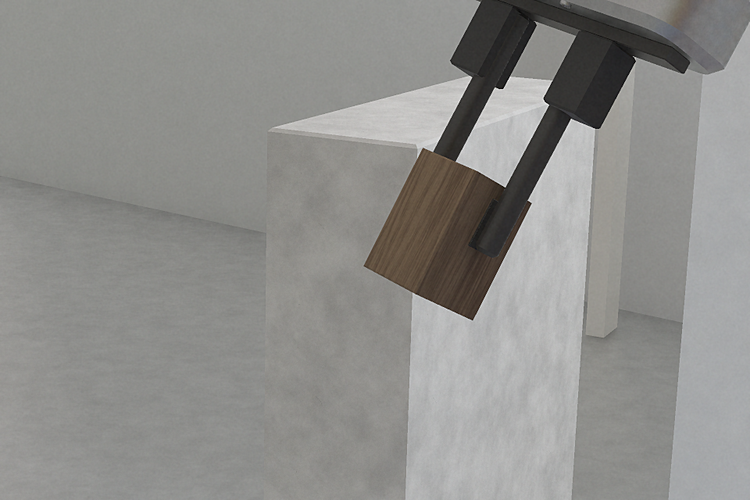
- How far are the block near (441, 235) and the spot at pixel (665, 243) from each other in m?
= 3.49
- Report the point-to-point distance between the spot at pixel (433, 269) and the spot at pixel (511, 261). (in m)
= 1.28
- What's the distance from my viewpoint to the block near (441, 235) in m?
= 0.62
- Quick one: depth of the spot at pixel (305, 390) in m?
= 1.73
- Give me the depth of the spot at pixel (433, 269). (in m)
= 0.63
